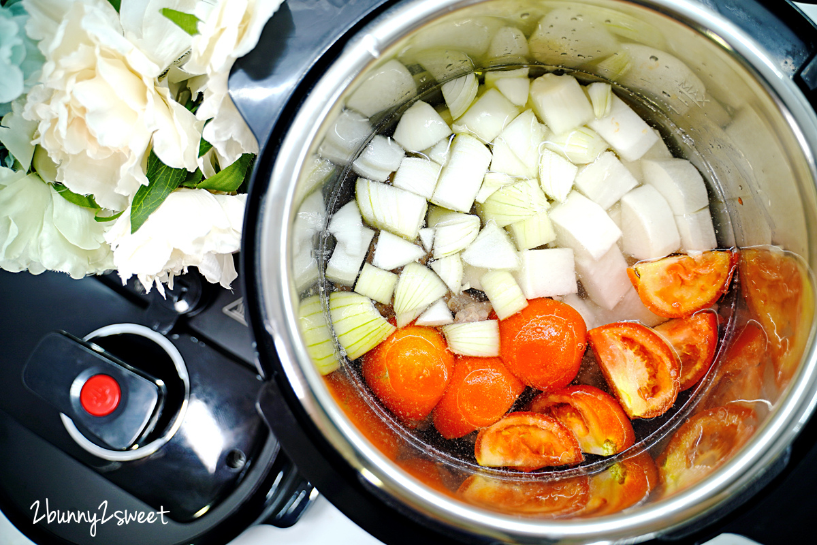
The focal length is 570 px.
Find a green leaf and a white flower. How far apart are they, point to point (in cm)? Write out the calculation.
Green leaf: pixel (154, 189), depth: about 26.7 cm
White flower: pixel (180, 240), depth: about 25.5 cm
Gap in the image plane: about 3.0 cm
Depth gap = 26.7 - 25.5 = 1.2 cm
Total distance = sqrt(gap in the image plane^2 + depth gap^2) = sqrt(3.0^2 + 1.2^2) = 3.2 cm
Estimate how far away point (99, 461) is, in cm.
32.4
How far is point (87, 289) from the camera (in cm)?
33.5
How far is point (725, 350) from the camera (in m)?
0.325
